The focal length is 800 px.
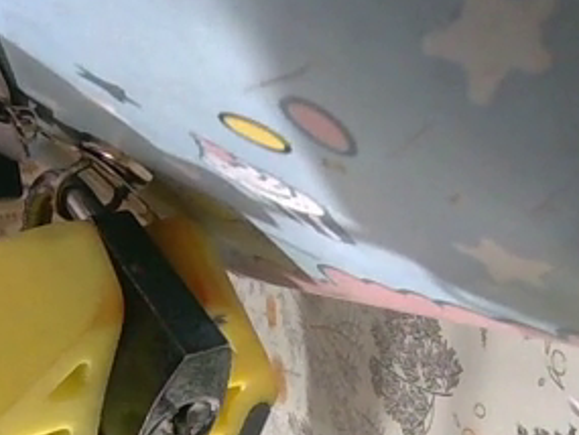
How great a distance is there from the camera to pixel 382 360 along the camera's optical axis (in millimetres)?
303

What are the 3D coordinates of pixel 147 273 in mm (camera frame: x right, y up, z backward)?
(-19, -7, -104)

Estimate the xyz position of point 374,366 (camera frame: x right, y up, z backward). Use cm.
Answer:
(3.4, -5.9, -31.0)

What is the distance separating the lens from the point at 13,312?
0.10m

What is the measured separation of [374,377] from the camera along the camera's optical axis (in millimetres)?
311

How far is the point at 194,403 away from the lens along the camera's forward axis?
4.12 inches

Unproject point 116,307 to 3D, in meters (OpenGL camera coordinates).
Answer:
(-0.022, -0.012, -0.102)

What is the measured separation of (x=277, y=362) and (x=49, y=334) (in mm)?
358

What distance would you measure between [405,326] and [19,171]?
145 mm

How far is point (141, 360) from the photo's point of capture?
0.334 feet

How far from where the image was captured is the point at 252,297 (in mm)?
499

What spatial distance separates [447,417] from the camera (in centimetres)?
25.3

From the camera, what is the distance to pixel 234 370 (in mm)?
120

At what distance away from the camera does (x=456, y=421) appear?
0.817 ft
